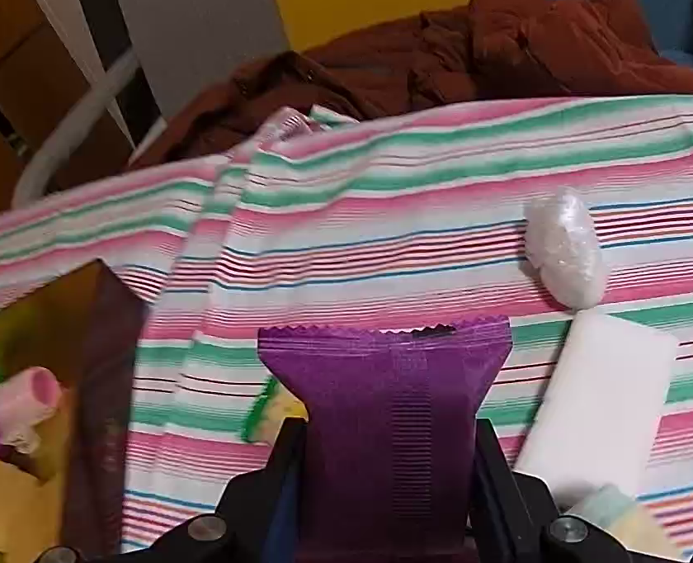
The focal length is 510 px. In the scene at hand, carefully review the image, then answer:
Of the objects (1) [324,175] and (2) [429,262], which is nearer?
(2) [429,262]

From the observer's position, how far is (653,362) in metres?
0.204

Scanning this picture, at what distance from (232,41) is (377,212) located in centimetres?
74.5

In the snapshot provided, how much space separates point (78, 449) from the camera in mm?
244

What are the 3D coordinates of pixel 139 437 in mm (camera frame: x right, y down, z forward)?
(-132, 96, 290)

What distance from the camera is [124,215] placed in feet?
1.539

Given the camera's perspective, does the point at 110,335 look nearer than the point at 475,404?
No

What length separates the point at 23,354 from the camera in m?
0.401

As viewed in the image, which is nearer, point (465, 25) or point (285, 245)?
point (285, 245)

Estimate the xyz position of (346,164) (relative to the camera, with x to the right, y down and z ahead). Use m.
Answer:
(-0.001, -0.090, 0.388)

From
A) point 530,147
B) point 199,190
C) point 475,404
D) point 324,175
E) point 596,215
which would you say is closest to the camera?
point 475,404

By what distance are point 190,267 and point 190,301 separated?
3.4 cm

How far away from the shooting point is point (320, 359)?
0.356ft

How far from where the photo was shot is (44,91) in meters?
1.230

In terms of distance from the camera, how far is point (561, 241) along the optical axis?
24.2 cm

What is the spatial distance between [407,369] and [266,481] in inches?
1.45

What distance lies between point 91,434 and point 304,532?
0.214 meters

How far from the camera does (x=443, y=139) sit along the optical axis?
14.58 inches

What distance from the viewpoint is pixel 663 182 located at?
279 mm

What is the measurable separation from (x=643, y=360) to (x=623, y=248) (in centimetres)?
8.3

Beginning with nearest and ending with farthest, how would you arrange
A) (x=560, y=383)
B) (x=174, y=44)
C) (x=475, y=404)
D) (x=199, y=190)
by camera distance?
(x=475, y=404) → (x=560, y=383) → (x=199, y=190) → (x=174, y=44)

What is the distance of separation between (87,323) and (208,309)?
8.2cm

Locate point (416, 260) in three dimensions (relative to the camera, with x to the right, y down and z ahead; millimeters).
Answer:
(43, -13, 310)
